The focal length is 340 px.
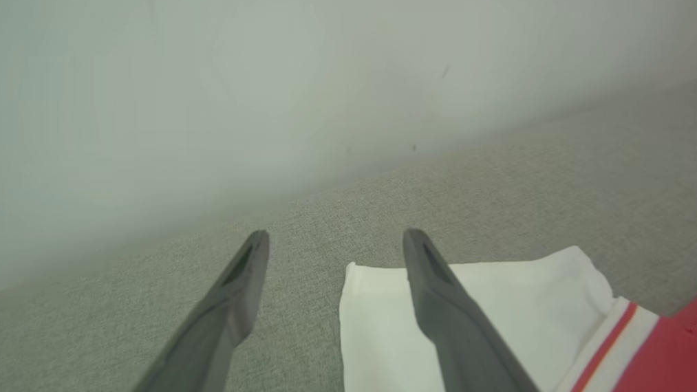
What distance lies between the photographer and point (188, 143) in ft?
1.111

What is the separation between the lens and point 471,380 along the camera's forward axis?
0.060 meters

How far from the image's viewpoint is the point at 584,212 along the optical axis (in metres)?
0.252

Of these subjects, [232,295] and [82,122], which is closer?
[232,295]

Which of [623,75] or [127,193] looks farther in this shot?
[623,75]

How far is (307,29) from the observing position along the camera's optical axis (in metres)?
0.325

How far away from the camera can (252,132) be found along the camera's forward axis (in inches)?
14.20

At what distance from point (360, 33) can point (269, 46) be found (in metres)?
0.091

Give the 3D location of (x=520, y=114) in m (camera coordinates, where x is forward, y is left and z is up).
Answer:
(0.503, -0.247, 0.116)

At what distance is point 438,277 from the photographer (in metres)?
0.081

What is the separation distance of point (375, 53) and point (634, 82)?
1.549ft

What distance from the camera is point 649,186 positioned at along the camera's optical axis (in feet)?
0.897

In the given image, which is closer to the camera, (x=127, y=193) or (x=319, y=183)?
(x=127, y=193)

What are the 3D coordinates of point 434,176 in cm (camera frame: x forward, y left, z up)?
(30.0, -7.5, 1.7)

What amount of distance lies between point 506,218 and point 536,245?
0.031 meters

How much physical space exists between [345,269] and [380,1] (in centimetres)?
26.4

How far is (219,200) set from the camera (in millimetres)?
390

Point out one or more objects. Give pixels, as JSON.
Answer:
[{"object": "sleeve", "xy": [497, 291]}]
